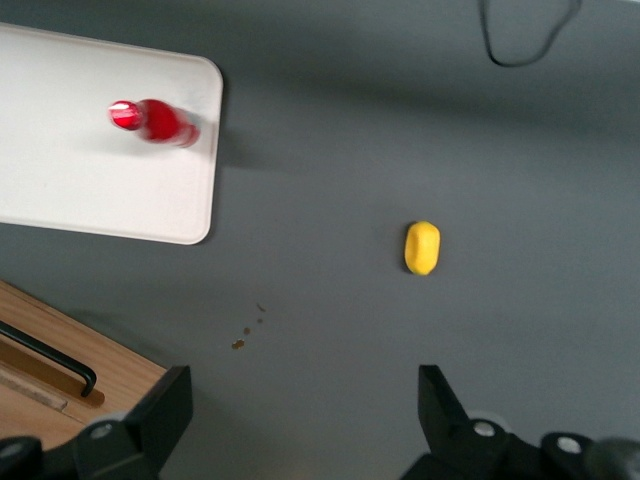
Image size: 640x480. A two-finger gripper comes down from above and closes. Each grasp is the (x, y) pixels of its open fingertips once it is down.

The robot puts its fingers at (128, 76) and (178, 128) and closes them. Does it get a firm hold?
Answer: No

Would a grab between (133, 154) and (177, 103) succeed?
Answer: No

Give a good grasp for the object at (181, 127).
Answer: [[135, 147], [147, 83]]

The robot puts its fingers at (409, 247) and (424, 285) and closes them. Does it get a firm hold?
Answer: No

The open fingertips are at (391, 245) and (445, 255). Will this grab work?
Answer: Yes

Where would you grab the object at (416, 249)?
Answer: [[396, 252], [442, 246]]

